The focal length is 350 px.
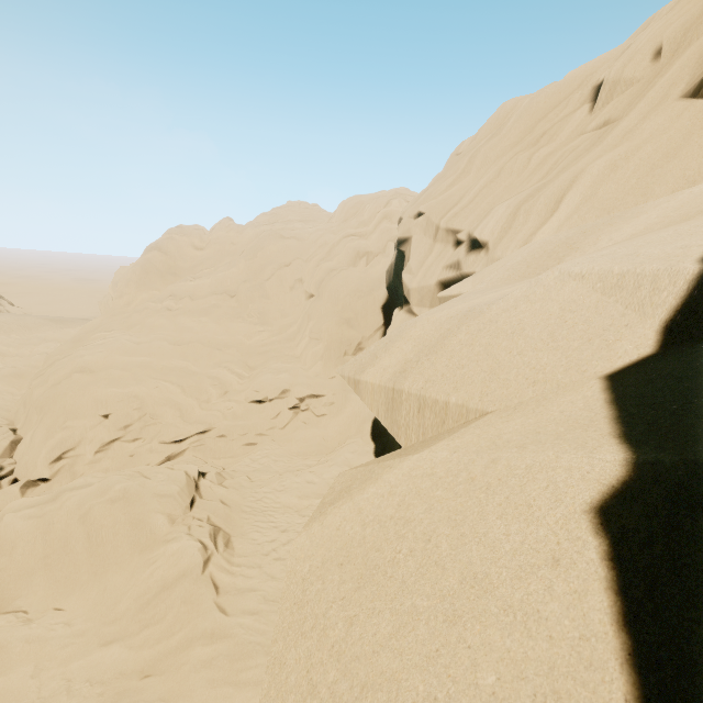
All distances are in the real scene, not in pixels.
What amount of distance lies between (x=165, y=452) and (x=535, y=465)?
21.3m

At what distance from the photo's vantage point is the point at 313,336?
21.0m

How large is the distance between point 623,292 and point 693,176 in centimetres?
471

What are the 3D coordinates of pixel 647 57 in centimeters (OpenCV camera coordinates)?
(564, -560, 670)

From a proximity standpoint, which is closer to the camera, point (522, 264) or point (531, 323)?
point (531, 323)

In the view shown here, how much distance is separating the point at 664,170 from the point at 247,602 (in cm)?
1400

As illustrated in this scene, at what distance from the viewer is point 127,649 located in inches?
412

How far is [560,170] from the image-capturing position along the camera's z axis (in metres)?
6.59

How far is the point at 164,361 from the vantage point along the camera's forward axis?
2006 cm

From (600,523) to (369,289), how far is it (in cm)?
2033

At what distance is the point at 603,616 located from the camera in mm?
797

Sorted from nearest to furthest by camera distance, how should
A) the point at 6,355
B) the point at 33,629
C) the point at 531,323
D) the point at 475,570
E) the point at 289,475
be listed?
the point at 475,570 → the point at 531,323 → the point at 33,629 → the point at 289,475 → the point at 6,355

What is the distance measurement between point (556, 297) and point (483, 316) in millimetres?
405

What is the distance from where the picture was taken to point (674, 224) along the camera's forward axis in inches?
90.1

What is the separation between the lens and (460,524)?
1.17 metres

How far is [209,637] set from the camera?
388 inches

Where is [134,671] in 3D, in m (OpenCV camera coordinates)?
(-6.21, 9.16, 10.05)

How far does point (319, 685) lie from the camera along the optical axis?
114 cm

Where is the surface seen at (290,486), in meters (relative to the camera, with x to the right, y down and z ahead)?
(-2.75, 6.07, 15.87)

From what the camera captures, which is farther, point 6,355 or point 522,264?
point 6,355

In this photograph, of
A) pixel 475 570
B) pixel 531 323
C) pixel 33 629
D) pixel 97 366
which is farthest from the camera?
pixel 97 366

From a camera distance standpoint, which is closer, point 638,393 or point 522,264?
point 638,393

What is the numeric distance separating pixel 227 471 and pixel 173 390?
5773mm
